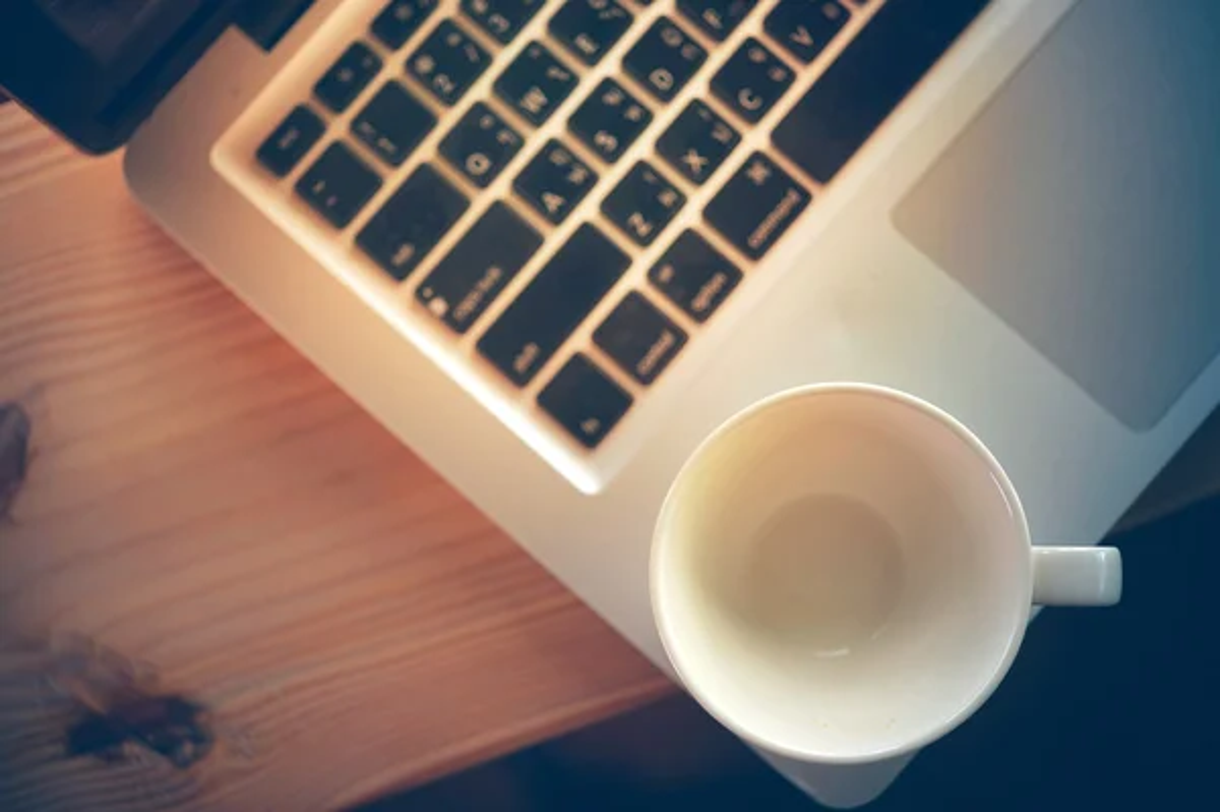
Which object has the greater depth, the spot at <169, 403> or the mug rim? the spot at <169, 403>
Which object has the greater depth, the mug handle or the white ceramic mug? the white ceramic mug
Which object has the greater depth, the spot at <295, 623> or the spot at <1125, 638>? the spot at <1125, 638>
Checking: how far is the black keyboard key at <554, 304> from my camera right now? about 39.9 centimetres
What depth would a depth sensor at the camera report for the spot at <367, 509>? about 44.8 centimetres
